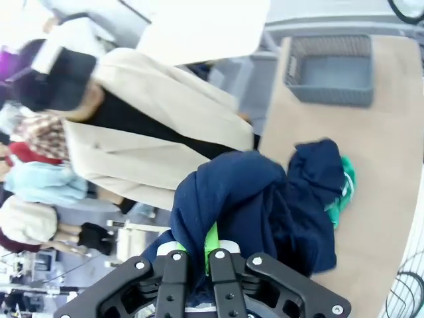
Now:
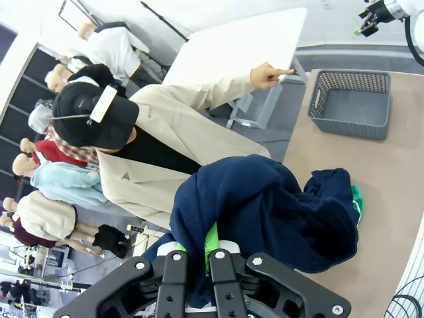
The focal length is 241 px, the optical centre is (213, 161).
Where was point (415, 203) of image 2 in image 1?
[409, 169]
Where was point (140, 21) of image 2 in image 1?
[102, 10]
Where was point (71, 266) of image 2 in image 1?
[59, 269]
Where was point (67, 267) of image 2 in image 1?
[56, 270]
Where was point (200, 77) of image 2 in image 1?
[167, 58]
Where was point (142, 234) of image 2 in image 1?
[125, 228]
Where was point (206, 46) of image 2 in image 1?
[172, 26]
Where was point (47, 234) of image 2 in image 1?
[30, 239]
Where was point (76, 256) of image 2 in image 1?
[63, 257]
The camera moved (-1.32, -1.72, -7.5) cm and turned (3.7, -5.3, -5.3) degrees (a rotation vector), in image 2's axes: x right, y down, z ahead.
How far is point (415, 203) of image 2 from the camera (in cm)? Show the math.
Same point in image 1: (409, 169)
Lens distortion: too large to triangulate
Depth ~ 57.1 cm
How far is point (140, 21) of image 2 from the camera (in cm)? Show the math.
Same point in image 1: (102, 10)
Lens distortion: too large to triangulate
Depth ~ 274.1 cm
